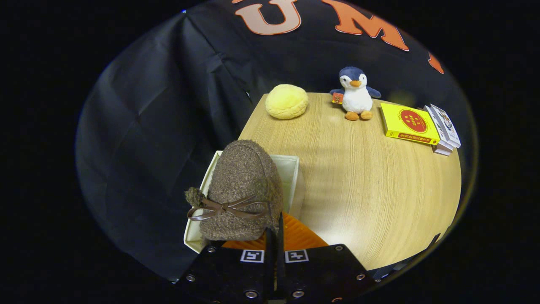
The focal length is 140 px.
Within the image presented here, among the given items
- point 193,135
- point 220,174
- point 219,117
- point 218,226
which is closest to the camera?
point 218,226

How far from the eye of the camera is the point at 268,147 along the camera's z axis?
493 millimetres

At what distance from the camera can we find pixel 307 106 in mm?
553

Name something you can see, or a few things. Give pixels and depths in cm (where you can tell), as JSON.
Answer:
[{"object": "open white box", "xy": [291, 169], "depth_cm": 24.2}, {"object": "yellow bun", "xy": [287, 101], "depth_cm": 46.2}, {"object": "table", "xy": [358, 190], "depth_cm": 33.2}, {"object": "brown shoe", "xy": [242, 190], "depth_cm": 12.6}, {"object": "yellow book", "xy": [409, 123]}, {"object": "toy penguin", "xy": [355, 93], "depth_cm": 38.7}]

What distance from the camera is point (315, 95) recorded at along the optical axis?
58.2 centimetres

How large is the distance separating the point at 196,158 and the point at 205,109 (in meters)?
0.35

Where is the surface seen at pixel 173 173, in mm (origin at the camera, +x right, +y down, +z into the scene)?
(-538, 96, 589)

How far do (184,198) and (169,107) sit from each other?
581 mm

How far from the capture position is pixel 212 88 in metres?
0.70

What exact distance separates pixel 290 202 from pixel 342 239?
0.24m

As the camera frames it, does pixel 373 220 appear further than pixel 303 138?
No

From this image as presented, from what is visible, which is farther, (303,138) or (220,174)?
(303,138)

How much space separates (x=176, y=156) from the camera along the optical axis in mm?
605

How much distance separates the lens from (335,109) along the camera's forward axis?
504mm

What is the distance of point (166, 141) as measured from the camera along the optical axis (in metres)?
0.53

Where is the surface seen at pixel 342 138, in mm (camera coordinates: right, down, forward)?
(232, -76, 430)

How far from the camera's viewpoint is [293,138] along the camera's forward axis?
0.48m

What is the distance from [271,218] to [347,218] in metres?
0.30
